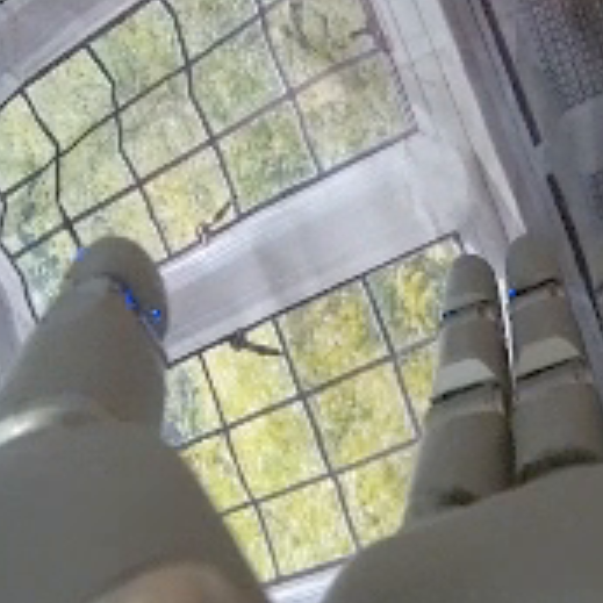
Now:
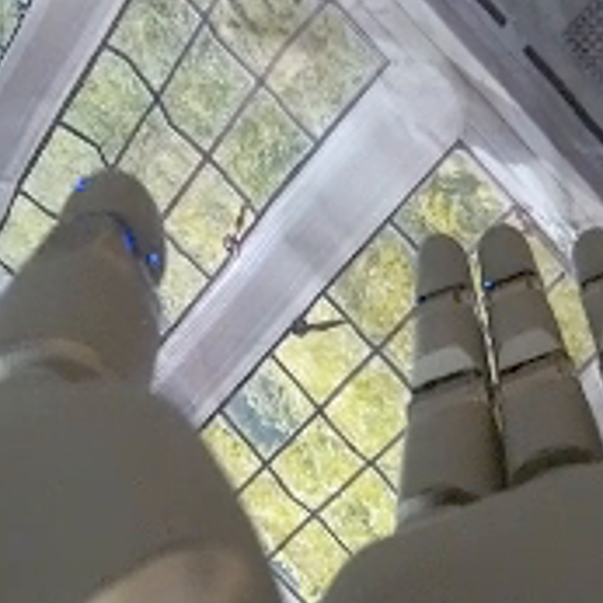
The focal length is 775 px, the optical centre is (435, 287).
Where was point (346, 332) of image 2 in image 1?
[280, 366]
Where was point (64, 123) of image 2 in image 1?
[90, 48]
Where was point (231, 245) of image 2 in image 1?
[203, 233]
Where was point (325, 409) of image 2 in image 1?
[231, 430]
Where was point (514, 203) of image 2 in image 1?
hidden
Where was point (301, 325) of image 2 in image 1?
[239, 339]
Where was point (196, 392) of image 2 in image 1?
hidden
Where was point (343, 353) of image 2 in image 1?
[269, 384]
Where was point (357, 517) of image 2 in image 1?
hidden
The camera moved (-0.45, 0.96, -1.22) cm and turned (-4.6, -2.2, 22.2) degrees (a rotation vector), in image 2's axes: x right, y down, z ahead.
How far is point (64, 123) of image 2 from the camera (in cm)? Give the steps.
In image 1: (90, 48)
Lens distortion: small, but non-square pixels can throw off triangulation
Depth by eye ≈ 56.5 cm
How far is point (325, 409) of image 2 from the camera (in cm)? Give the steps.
In image 1: (231, 430)
Lens distortion: small, but non-square pixels can throw off triangulation
Depth by eye ≈ 56.8 cm
